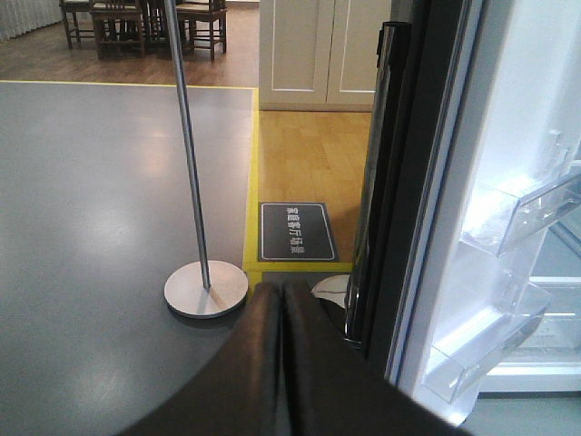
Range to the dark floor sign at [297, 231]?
184.1 centimetres.
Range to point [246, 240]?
178.9 centimetres.
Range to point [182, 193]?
212.2 centimetres.
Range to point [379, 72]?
107.6 centimetres.
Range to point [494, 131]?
56.4 centimetres.
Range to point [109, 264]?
164.0 centimetres.
